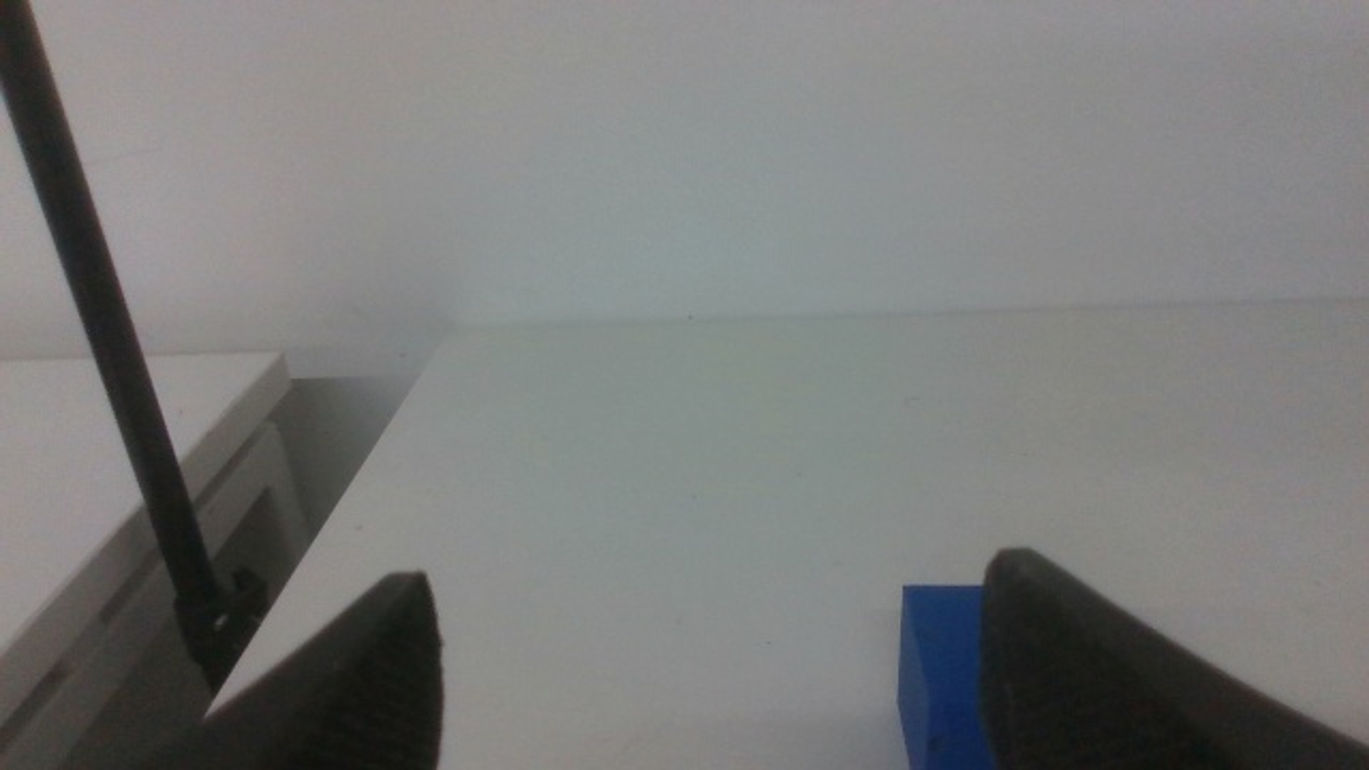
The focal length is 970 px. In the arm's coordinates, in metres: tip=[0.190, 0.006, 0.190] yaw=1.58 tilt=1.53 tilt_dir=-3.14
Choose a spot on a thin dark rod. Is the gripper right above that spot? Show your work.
Thin dark rod: pixel (26, 73)
Going straight down, the gripper lands: below the picture
Error right in the picture ~ -0.249 m
Error up in the picture ~ 0.292 m
Picture right, in the arm's axes = (cos(yaw), sin(yaw)) = (cos(1.58), sin(1.58)) = (-0.009, 1.000)
Picture up, in the arm's axes = (-sin(yaw), cos(yaw)) = (-1.000, -0.009)
Move = error right * picture right + error up * picture up = -0.249 * (-0.009, 1.000) + 0.292 * (-1.000, -0.009) = (-0.290, -0.252) m
Target = tip + move = (0.190, 0.006) + (-0.290, -0.252) = (-0.100, -0.246) m
Length of the move = sqrt((-0.290)**2 + (-0.252)**2) = 0.384 m
Lined up (within 0.02 m)? 0.384 >= 0.02, so no
